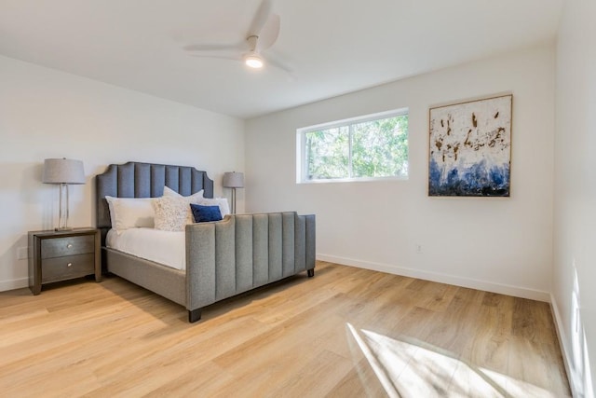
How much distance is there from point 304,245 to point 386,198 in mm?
1231

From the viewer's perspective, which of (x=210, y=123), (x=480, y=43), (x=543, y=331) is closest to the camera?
(x=543, y=331)

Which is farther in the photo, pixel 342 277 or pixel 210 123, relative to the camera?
pixel 210 123

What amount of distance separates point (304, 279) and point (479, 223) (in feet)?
6.53

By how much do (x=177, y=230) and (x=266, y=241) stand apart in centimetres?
115

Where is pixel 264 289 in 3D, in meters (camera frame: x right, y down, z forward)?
(-0.35, 0.96, 3.00)

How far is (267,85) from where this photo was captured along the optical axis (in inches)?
143

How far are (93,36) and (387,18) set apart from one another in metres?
2.55

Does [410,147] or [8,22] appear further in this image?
[410,147]

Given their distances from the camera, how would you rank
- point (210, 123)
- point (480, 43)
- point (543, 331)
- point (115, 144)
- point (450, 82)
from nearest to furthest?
point (543, 331)
point (480, 43)
point (450, 82)
point (115, 144)
point (210, 123)

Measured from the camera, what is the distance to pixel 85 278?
11.1 ft

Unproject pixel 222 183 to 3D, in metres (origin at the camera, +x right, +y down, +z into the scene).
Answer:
(-1.33, -0.28, 4.93)

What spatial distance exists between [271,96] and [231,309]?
2912 mm

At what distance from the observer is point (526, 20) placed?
7.44ft

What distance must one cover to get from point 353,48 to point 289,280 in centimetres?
256

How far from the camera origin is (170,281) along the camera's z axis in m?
2.37

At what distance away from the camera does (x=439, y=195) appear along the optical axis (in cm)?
315

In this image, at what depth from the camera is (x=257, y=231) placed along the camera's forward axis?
273 centimetres

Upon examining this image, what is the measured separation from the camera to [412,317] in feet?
7.62

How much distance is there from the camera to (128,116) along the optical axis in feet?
12.5

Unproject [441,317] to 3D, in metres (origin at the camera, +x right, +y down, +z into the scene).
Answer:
(1.18, 0.97, 2.32)

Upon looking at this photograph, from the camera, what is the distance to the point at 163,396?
4.59 feet

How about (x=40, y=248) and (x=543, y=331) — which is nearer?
(x=543, y=331)
